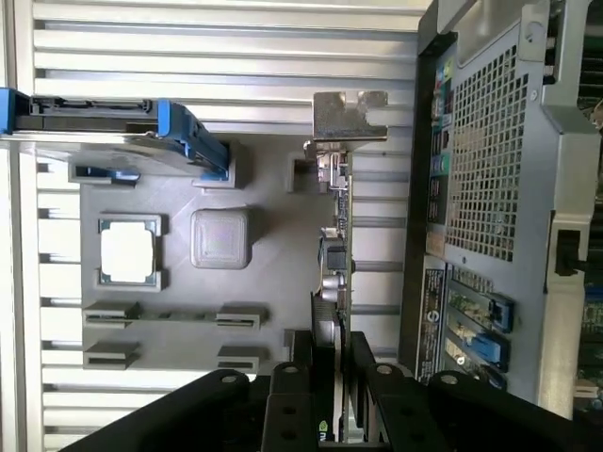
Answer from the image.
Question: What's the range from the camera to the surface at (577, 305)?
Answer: 15.6 cm.

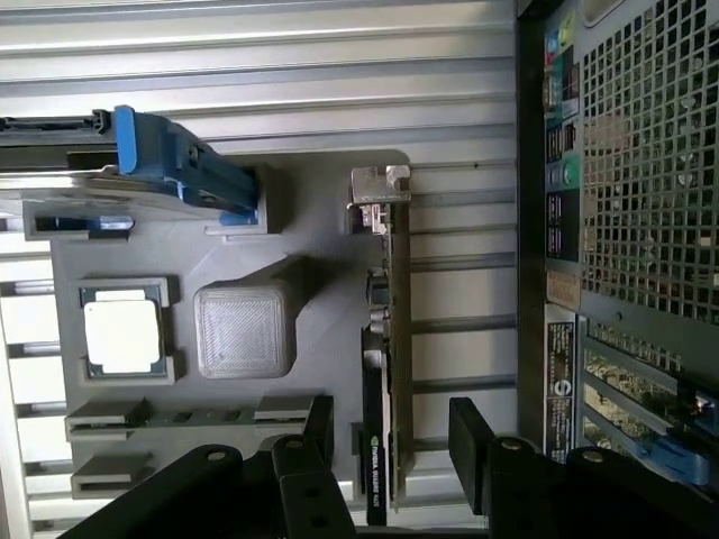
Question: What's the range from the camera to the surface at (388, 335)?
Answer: 19.8 cm.

